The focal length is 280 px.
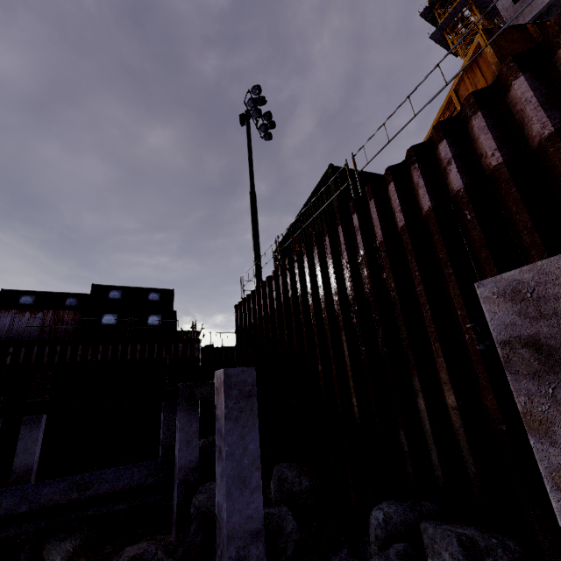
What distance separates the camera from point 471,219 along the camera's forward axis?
3.77 metres

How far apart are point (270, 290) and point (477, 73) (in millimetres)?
7124

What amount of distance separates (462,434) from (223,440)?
3503 millimetres

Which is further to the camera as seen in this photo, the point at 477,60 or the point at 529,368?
the point at 477,60

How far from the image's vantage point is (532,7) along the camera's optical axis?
16906mm

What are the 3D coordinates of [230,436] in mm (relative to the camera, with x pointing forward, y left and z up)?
(4652, 836, -2581)

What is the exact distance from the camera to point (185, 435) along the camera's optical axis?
28.4 ft

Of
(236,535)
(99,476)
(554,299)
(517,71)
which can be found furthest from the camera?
(99,476)

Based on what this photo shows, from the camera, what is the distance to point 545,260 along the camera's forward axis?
1.14 metres

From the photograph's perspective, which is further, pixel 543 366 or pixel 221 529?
pixel 221 529

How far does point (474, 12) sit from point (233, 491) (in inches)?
1875

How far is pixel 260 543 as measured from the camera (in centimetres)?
432

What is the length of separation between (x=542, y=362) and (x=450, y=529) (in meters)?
3.31

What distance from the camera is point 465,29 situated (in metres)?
32.0

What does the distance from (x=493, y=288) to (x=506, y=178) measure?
307 centimetres

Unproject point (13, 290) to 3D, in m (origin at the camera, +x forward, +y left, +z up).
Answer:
(21.62, 20.58, -0.78)

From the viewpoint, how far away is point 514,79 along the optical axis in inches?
135

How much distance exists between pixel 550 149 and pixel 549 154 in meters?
0.06

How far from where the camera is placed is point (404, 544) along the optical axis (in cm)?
336

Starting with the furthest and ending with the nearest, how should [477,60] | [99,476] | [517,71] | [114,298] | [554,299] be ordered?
[114,298], [99,476], [477,60], [517,71], [554,299]

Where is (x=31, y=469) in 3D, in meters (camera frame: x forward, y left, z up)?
(10.38, 9.22, -6.99)

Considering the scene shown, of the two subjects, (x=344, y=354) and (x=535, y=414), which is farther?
(x=344, y=354)

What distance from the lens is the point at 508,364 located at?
1.22m
